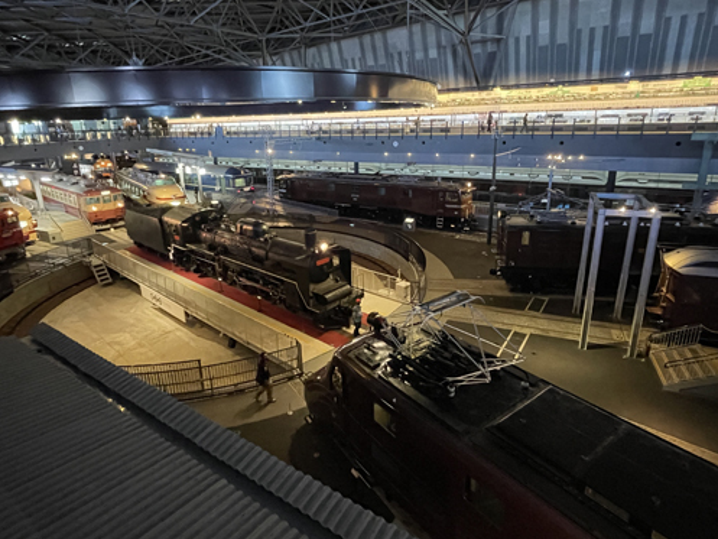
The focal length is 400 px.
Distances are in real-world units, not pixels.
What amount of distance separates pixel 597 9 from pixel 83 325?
31.5 metres

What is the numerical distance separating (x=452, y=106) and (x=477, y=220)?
15.1 metres

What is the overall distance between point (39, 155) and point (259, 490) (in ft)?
117

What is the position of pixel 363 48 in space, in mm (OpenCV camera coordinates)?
(323, -18683, 32012)

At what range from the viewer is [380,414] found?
681 centimetres

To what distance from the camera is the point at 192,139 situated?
46160 millimetres

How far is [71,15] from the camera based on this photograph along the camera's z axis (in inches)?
804

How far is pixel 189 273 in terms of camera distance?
17.8 m

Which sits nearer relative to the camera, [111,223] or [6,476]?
[6,476]

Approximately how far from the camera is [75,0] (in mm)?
16331

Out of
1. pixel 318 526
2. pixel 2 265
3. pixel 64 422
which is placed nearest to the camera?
pixel 318 526

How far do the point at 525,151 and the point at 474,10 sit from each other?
995cm

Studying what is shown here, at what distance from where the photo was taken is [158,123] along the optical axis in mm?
49201

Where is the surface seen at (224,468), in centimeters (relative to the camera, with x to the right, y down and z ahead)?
(-142, 205, 433)

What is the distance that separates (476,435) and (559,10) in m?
28.2

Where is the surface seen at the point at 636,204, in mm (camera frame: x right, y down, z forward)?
(8622, -2116, 12611)

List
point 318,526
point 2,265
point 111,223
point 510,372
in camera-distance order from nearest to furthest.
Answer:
1. point 318,526
2. point 510,372
3. point 2,265
4. point 111,223

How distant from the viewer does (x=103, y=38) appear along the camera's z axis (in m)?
30.2

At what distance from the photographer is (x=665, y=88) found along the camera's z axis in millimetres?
24912

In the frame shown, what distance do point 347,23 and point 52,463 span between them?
3300cm

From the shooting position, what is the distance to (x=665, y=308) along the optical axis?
1298 cm

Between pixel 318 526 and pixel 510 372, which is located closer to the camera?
pixel 318 526

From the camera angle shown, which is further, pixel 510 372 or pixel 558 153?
pixel 558 153
